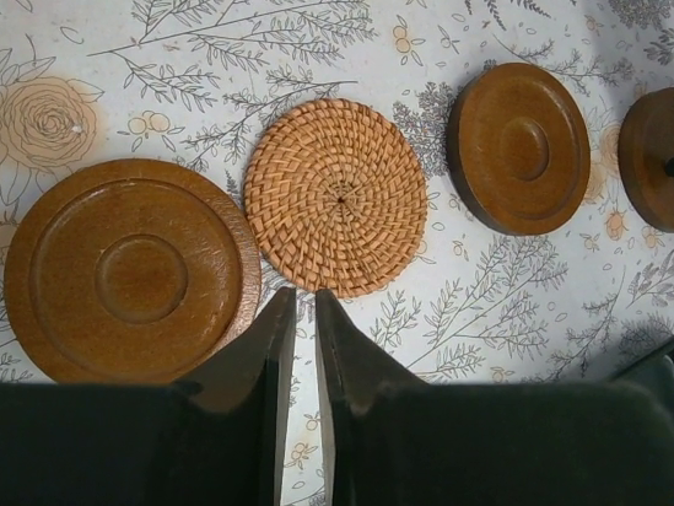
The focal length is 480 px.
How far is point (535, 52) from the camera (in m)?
0.321
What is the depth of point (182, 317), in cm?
21.9
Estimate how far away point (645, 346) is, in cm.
34.1
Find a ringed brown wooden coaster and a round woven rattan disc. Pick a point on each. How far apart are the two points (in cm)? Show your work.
Ringed brown wooden coaster: at (133, 273), depth ≈ 21.5 cm
Round woven rattan disc: at (334, 188), depth ≈ 25.5 cm
Gap across the image ≈ 10.2 cm
Depth gap = 25.5 − 21.5 = 4.0 cm
Total distance = √(gap across the image² + depth gap²) = √(10.2² + 4.0²) = 11.0 cm
